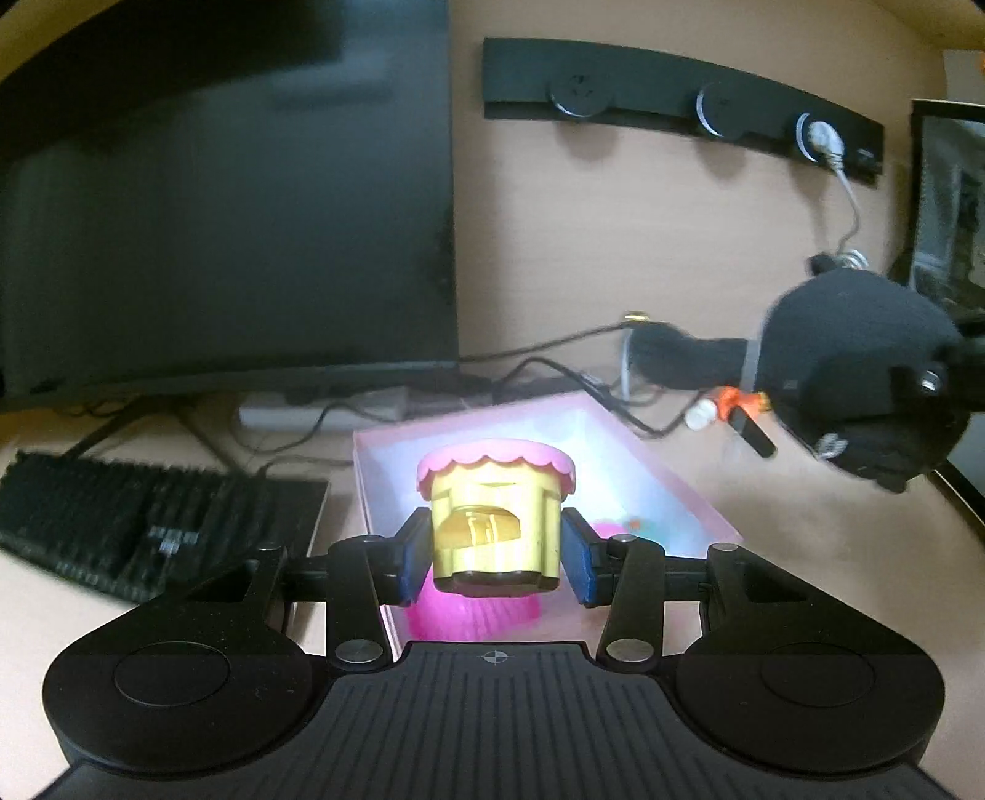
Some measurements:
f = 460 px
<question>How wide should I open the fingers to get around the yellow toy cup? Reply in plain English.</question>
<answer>37 millimetres</answer>
